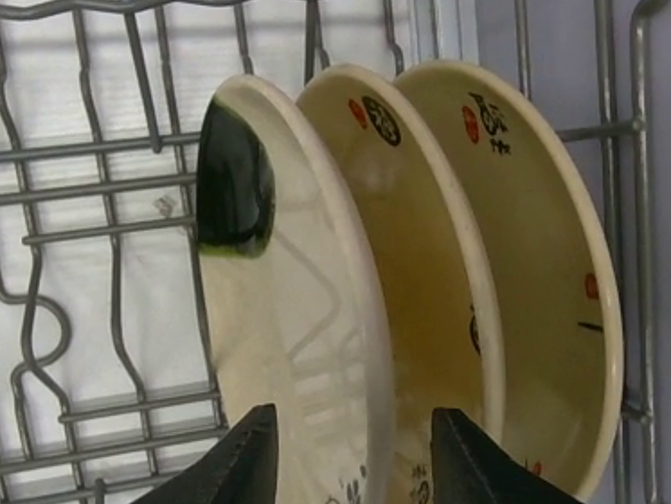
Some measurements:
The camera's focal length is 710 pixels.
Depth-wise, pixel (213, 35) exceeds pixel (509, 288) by 7.1 centimeters.
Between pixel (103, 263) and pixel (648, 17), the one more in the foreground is pixel (648, 17).
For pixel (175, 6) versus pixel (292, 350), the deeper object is pixel (175, 6).
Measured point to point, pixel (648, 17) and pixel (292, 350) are 15.1 centimeters apart.
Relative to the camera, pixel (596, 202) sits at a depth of 25.4 centimeters.
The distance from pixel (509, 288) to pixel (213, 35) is 15.1 centimeters.
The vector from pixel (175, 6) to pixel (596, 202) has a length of 17.0 centimeters.
